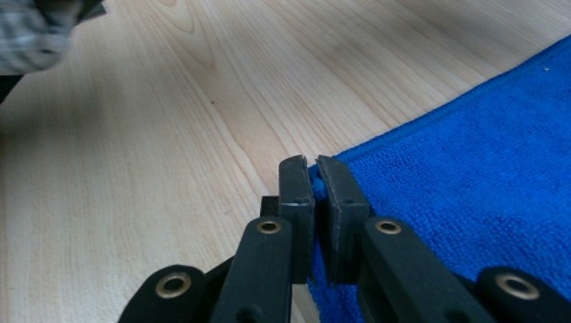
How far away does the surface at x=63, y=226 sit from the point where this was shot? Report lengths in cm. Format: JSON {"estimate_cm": 12.8}
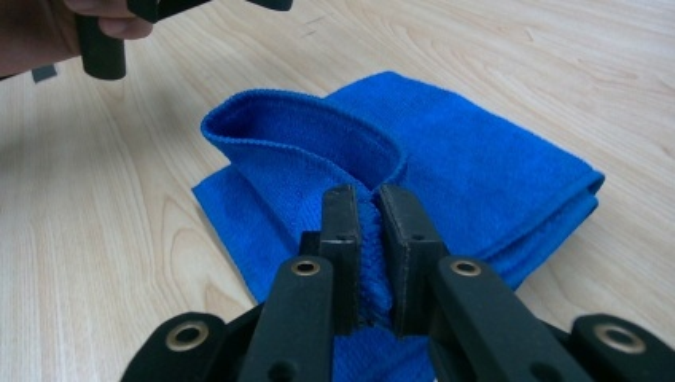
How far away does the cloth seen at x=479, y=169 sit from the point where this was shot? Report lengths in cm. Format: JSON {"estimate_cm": 15.6}
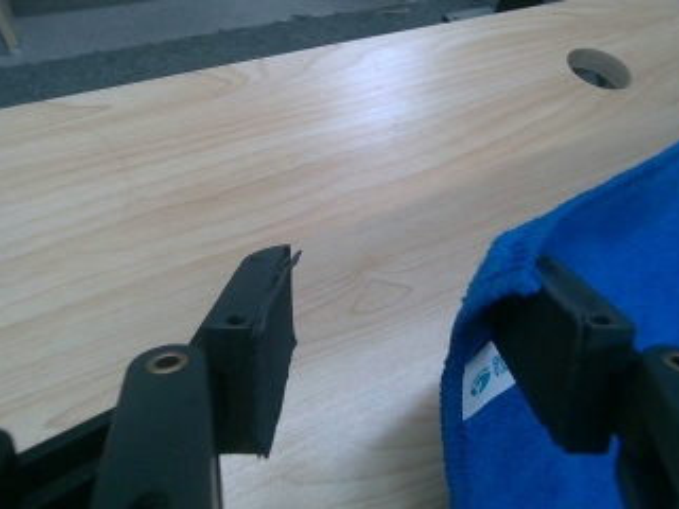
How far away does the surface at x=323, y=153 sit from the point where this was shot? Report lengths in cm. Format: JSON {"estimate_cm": 26.2}
